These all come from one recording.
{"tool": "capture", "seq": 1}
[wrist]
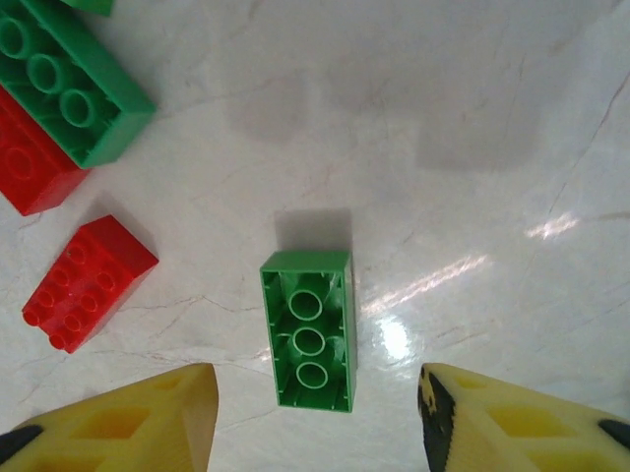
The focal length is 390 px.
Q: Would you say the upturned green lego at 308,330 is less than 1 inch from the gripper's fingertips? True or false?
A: False
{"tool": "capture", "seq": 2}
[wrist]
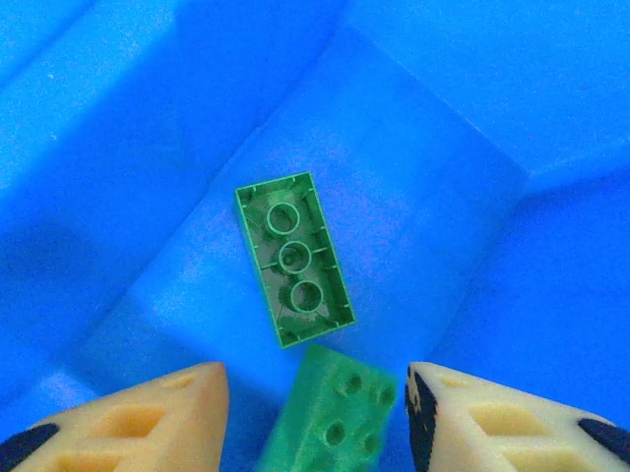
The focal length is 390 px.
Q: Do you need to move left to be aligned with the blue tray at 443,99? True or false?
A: False
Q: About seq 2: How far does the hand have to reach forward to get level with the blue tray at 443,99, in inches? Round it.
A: About 5 inches
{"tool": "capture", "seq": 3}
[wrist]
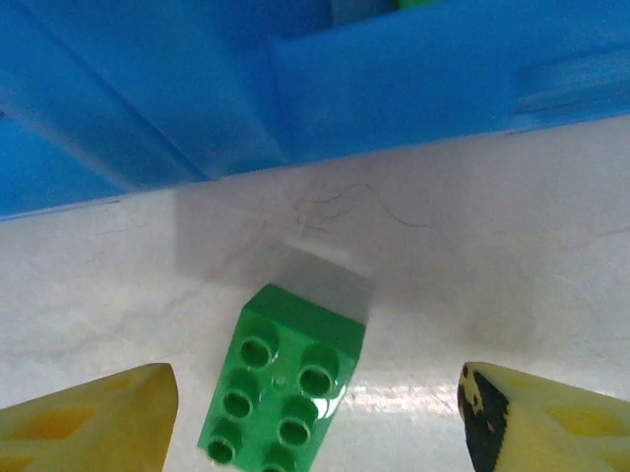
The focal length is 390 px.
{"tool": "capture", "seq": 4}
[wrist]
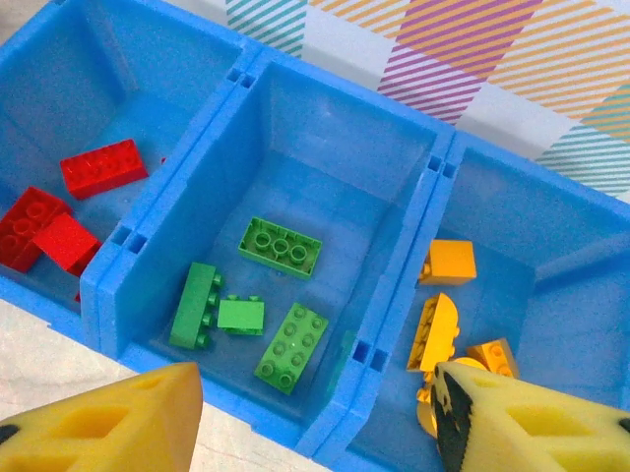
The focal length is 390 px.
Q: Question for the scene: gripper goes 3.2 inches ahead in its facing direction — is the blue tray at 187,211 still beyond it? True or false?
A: True
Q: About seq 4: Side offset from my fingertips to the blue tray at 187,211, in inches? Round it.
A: Left: 3 inches
